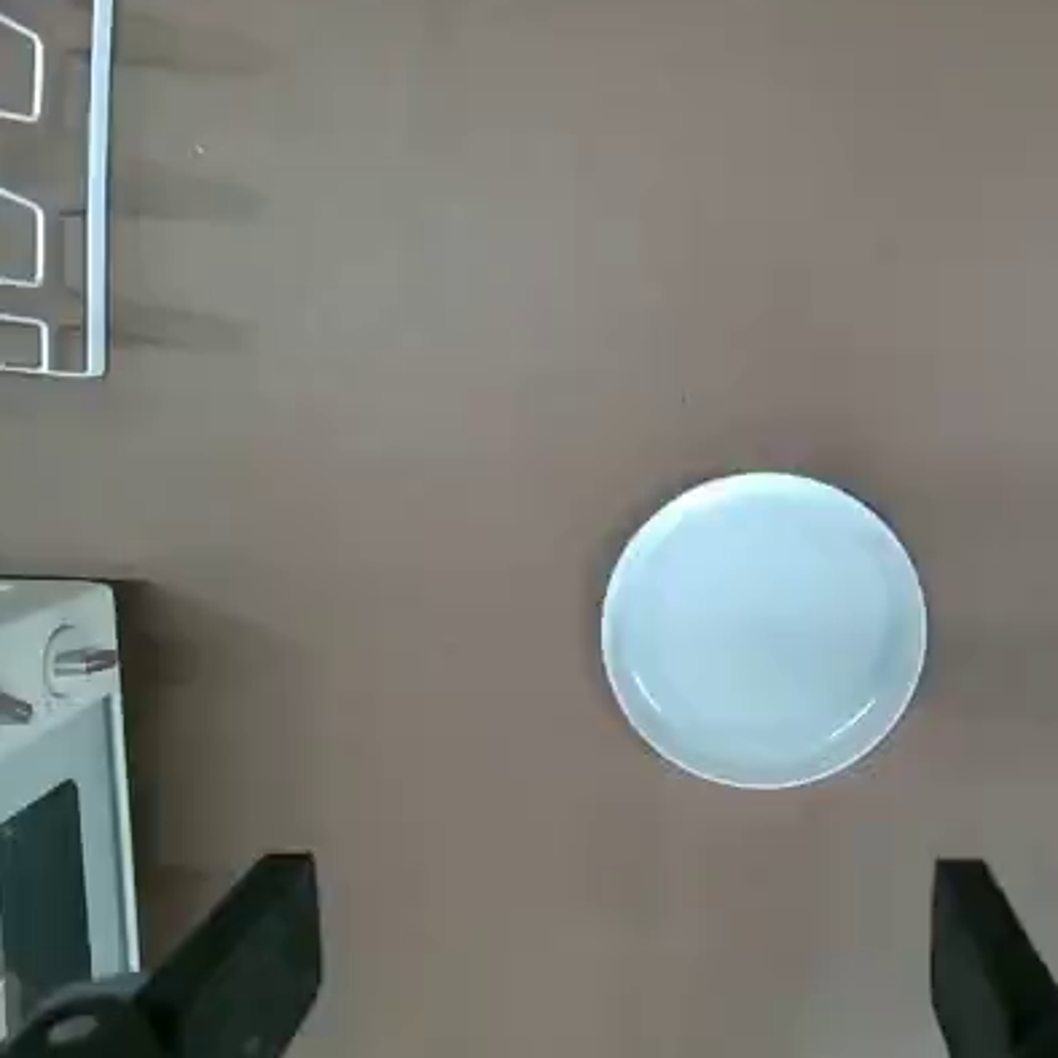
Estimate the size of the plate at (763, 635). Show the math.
True span ≈ 18.4 cm
Edges: (602, 631), (925, 631)
Span in pixels = 925 − 602 = 323 px
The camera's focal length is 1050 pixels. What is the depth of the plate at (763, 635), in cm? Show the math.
Distance = focal length × true span ÷ span in pixels = 1050 × 18.4 ÷ 323 = 59.8 cm
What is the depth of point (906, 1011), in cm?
65.1
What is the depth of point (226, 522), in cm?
60.4
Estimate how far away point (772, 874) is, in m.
0.64
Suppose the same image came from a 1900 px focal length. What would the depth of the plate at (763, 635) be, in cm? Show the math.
Distance = focal length × true span ÷ span in pixels = 1900 × 18.4 ÷ 323 = 108.2 cm
